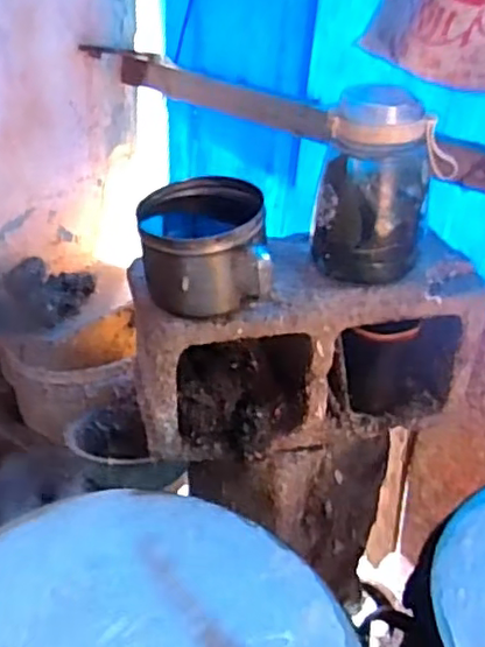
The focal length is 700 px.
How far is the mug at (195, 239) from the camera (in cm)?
71.8
